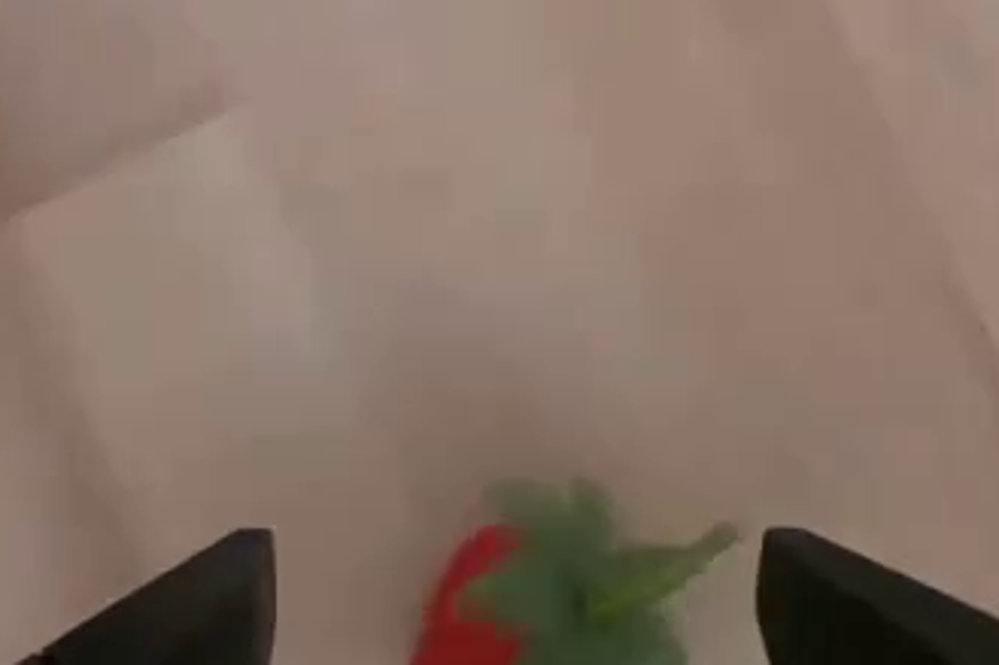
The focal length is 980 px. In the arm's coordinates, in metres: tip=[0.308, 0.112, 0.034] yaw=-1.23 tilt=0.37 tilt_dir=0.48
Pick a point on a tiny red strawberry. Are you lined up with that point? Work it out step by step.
Tiny red strawberry: at (545, 642)
Spot straight below the gripper: (520, 511)
Gap right in the picture: about 0.004 m
Gap up in the picture: about -0.019 m
Picture right, in the arm's axes = (cos(yaw), sin(yaw)) = (cos(-1.23), sin(-1.23)) = (0.334, -0.942)
Picture up, in the arm's axes = (-sin(yaw), cos(yaw)) = (0.942, 0.334)
Move = gap right * picture right + gap up * picture up = 0.004 * (0.334, -0.942) + (-0.019) * (0.942, 0.334) = (-0.017, -0.010) m
New position = tip + move = (0.308, 0.112) + (-0.017, -0.010) = (0.291, 0.102) m
Distance to move = sqrt((-0.017)^2 + (-0.010)^2) = 0.01972 m
Lined up (within 0.02 m)? 0.01972 < 0.02, so yes
